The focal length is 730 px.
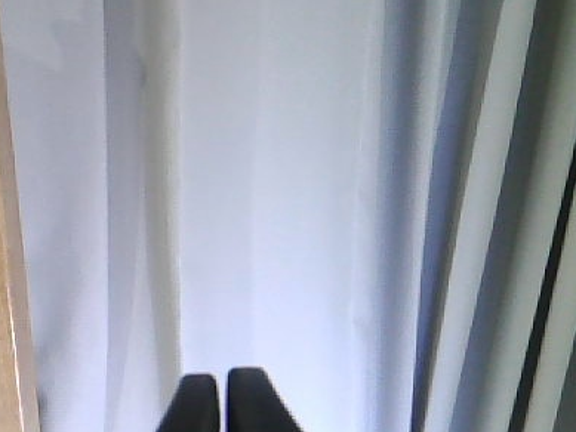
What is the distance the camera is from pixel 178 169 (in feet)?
2.45

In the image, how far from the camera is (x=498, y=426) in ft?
3.50

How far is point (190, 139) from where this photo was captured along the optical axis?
755 mm

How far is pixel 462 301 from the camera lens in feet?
3.22

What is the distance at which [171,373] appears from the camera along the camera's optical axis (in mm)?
820

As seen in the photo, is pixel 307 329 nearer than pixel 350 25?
No

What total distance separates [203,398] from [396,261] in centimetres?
86.3

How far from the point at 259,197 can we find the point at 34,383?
32.7 centimetres

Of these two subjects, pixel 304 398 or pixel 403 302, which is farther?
pixel 403 302

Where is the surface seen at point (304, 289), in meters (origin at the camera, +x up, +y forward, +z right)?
(-0.085, 0.853, 0.019)

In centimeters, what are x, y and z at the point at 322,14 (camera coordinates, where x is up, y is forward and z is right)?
(20.9, 77.8, 3.4)

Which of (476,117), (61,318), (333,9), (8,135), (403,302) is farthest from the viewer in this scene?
(403,302)

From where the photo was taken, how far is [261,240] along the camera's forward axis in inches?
33.08

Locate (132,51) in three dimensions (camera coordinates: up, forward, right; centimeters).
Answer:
(17.6, 77.6, -16.5)

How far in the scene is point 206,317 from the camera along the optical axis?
81.3 cm

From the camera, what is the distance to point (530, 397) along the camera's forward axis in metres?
1.04

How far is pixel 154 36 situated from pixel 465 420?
0.71m

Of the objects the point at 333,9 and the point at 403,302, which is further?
the point at 403,302

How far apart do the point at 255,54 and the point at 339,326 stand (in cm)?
32.5

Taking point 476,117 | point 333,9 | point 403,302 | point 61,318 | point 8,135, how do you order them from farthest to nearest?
point 403,302, point 476,117, point 61,318, point 333,9, point 8,135

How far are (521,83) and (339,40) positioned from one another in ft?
0.91

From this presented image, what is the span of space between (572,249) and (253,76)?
0.46 metres

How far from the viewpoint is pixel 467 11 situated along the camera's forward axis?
0.89 meters
